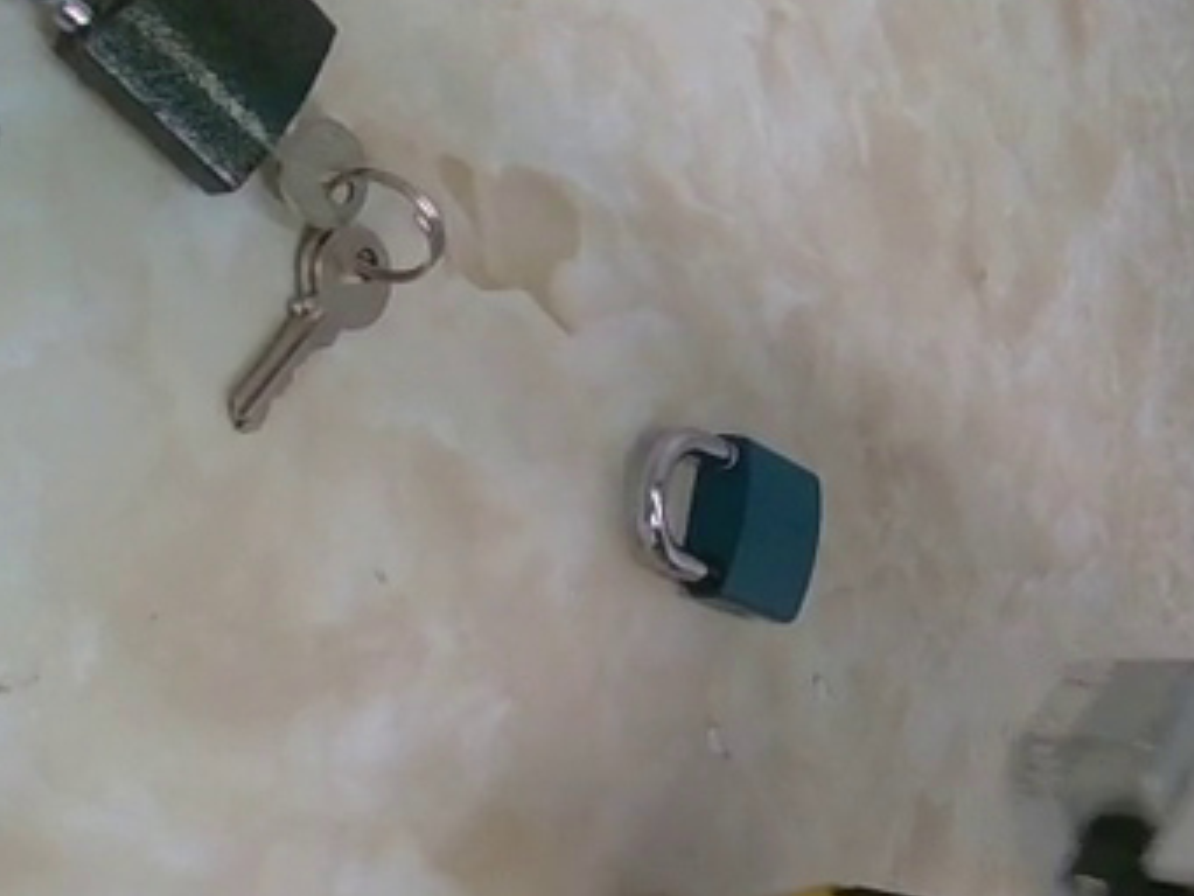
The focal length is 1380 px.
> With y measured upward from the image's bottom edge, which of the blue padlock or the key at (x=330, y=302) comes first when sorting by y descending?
the key
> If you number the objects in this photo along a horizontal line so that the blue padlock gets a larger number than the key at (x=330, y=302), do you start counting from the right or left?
left
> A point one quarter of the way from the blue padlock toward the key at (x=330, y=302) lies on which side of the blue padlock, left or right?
left
